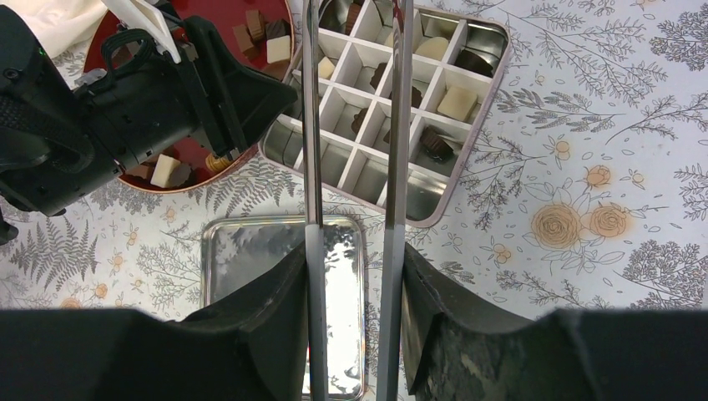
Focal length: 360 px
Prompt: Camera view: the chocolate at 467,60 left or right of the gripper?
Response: right

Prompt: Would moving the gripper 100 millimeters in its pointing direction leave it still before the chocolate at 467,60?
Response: Yep.

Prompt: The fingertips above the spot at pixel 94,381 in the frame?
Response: Yep.

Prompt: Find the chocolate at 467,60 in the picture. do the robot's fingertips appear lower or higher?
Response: Lower.

